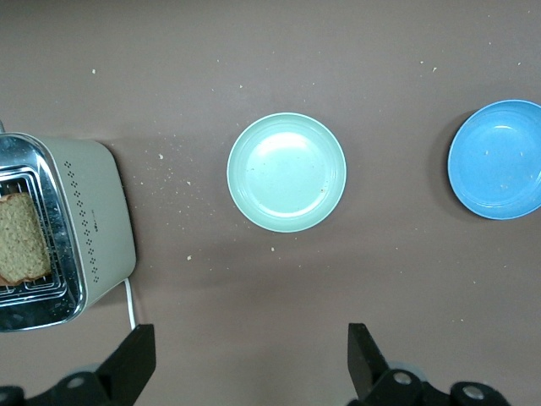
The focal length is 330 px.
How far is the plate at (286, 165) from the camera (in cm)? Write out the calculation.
Actual span ≈ 19.9 cm
Edge pixels: (286, 112), (286, 232)
Span in pixels = 232 - 112 = 120 px
Depth = focal length × actual span / span in pixels = 330 × 19.9 / 120 = 54.7 cm
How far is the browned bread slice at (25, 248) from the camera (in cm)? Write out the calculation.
Actual span ≈ 11.1 cm
Edge pixels: (25, 193), (25, 281)
Span in pixels = 281 - 193 = 88 px
Depth = focal length × actual span / span in pixels = 330 × 11.1 / 88 = 41.6 cm
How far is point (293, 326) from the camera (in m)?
0.603
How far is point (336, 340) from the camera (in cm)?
60.7
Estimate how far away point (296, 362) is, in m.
0.614
